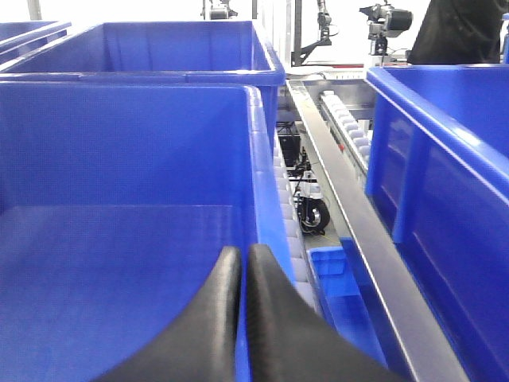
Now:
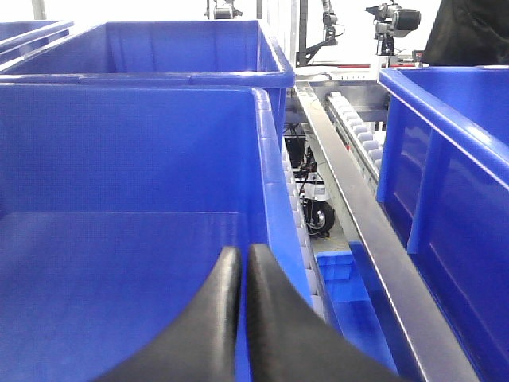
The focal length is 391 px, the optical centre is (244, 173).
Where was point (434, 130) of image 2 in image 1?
[416, 126]
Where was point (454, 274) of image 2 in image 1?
[436, 261]
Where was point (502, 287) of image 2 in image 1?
[477, 271]
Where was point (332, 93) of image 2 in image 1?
[325, 92]
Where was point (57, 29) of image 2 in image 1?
[55, 29]
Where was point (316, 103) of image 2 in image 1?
[308, 102]
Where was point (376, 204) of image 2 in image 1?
[364, 197]
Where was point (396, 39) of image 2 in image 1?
[389, 39]
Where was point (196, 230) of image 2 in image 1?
[191, 222]
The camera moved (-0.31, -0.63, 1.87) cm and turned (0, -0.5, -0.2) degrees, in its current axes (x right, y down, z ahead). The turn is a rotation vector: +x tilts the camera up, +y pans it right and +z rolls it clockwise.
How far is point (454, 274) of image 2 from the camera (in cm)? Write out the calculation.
Match in image 1: (436, 261)
Lens distortion: small
With the camera's turn undone = (436, 261) rotated by (0, 0.5, 0.2) degrees = (440, 262)
Parallax in x = 440 - 454 = -14 px
Pixels from centre = 440 - 244 = 196 px
Depth = (focal length * move right - pixels from centre * move ahead) / parallax = (391 * (-0.31) - 196 * 1.87) / (-14) = (-121.21 - 366.52) / (-14) = -487.73 / (-14) = 34.8 cm
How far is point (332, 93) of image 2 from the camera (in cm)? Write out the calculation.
Match in image 1: (325, 92)
Lens distortion: small
With the camera's turn undone = (325, 92) rotated by (0, 0.5, 0.2) degrees = (329, 92)
Parallax in x = 329 - 332 = -3 px, too small to triangulate
Depth by eye: about 94.9 cm
